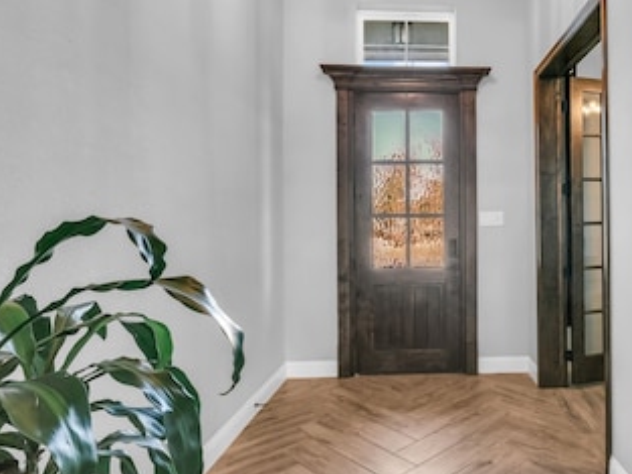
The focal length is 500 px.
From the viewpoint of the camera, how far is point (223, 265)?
2664 mm

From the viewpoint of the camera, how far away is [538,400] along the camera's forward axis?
283 centimetres

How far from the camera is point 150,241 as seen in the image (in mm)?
885

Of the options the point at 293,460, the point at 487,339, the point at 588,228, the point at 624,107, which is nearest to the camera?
the point at 624,107

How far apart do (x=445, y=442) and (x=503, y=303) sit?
4.44 feet

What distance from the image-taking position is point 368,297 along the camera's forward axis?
3626 mm

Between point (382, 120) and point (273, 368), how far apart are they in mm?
1852

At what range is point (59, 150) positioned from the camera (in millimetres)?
1584

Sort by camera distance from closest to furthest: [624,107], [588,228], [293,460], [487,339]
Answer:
[624,107]
[293,460]
[588,228]
[487,339]

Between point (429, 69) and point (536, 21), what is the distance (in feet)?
2.61

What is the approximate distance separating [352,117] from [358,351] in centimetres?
167

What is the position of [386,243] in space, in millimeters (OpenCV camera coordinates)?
(537, 42, 3599)

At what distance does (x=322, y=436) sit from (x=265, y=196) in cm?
148

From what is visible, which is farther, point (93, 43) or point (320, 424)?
point (320, 424)

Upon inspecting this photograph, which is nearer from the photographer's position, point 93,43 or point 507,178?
point 93,43

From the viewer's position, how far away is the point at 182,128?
2.27 meters

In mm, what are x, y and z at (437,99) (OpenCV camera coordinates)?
(888, -993, 3490)

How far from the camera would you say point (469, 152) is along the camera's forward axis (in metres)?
3.41

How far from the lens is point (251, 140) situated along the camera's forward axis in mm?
3060

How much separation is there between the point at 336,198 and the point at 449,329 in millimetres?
1245

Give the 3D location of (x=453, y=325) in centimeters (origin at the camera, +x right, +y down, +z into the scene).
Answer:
(101, 64, 349)

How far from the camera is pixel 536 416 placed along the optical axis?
2604 mm
